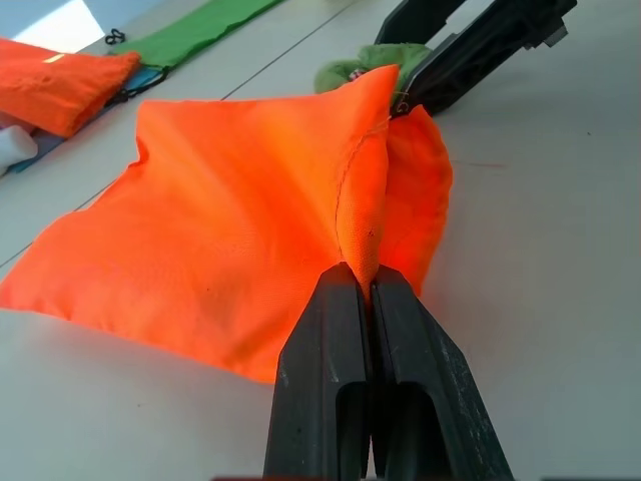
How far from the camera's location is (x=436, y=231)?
0.140 metres

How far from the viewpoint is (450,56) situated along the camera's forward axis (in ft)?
0.578

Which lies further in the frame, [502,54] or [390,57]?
[390,57]

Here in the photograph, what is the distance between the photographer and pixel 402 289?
0.078 metres

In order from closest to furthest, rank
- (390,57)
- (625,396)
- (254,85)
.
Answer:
(625,396) < (390,57) < (254,85)

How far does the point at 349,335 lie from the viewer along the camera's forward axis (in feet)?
0.225

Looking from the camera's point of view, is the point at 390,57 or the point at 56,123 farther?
the point at 56,123

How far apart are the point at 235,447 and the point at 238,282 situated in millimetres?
50

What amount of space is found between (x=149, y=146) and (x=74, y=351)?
0.369 ft

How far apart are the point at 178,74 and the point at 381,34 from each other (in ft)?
0.758

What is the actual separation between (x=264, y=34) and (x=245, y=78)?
90 mm

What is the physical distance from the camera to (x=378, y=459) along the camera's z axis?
0.229 ft

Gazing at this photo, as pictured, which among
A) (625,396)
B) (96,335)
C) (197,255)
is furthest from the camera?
(96,335)

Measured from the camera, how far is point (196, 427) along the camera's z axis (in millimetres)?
125

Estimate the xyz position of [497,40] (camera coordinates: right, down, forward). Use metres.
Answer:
(0.077, -0.089, 0.171)

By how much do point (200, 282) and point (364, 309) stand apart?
7.7cm

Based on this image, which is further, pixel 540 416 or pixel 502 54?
pixel 502 54

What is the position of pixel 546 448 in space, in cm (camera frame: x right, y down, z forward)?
(5.4, 4.9, 9.3)

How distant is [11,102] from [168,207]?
0.250 metres

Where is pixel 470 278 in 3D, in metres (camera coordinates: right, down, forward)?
(0.049, 0.012, 0.130)

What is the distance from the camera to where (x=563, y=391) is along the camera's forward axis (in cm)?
10.0

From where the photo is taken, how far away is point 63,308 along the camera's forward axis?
6.30 inches

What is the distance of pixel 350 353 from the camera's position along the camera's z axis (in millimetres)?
65
